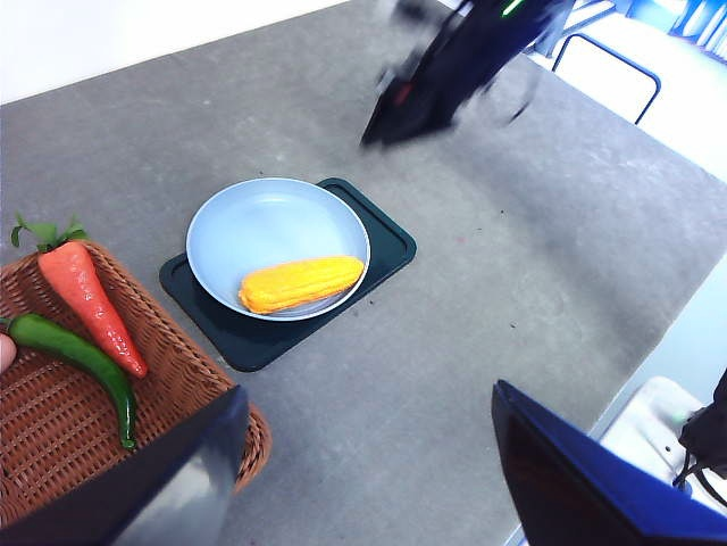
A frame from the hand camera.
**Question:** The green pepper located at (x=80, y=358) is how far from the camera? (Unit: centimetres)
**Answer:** 45.3

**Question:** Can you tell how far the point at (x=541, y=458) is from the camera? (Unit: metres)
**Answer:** 0.093

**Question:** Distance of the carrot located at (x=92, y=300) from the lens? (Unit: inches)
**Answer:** 18.5

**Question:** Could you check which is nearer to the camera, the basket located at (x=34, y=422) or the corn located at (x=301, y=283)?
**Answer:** basket

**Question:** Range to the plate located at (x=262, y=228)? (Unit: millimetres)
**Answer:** 629

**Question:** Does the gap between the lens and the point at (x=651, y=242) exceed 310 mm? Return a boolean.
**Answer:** True

